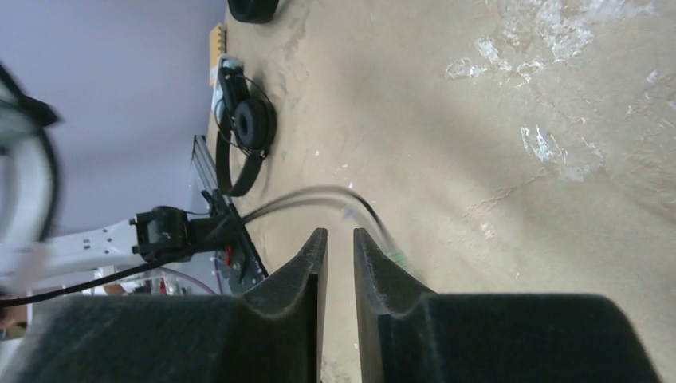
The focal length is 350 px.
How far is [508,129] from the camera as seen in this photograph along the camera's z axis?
217 millimetres

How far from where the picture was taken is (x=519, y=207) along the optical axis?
21.4cm

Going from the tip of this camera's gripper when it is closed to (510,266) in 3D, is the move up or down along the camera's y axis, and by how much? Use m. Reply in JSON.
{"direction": "down", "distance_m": 0.029}

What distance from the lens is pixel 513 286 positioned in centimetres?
21.9

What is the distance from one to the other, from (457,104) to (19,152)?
298 mm

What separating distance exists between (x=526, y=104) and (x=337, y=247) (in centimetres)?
23.3

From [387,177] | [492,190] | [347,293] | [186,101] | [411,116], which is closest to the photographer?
[492,190]

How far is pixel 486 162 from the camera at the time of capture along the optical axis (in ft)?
0.756

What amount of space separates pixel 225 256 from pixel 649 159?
622 millimetres

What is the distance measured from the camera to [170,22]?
0.650m

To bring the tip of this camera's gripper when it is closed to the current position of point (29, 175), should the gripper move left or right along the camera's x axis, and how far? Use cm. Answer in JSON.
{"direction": "left", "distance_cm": 21.4}

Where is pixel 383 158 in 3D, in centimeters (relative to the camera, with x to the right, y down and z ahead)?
(3.5, -3.5, 31.2)

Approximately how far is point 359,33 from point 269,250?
330 mm

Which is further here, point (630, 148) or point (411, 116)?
point (411, 116)

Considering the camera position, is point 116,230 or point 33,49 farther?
point 33,49

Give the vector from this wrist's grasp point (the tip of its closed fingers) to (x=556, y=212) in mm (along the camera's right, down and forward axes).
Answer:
(123, -6, 47)

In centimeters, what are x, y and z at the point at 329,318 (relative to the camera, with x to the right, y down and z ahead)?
(-1.7, 13.8, 39.4)

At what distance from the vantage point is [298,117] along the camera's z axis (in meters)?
0.428

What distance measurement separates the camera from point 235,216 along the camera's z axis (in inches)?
24.20

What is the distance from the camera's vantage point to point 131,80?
0.677m

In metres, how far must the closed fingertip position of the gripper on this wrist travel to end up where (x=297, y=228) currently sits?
0.302

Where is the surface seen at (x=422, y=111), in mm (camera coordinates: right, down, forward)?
(61, -68, 272)

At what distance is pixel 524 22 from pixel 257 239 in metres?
0.463

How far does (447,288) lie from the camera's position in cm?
26.1

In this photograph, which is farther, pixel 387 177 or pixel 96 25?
pixel 96 25

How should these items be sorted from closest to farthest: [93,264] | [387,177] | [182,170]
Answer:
[387,177], [93,264], [182,170]

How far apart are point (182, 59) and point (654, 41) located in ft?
2.453
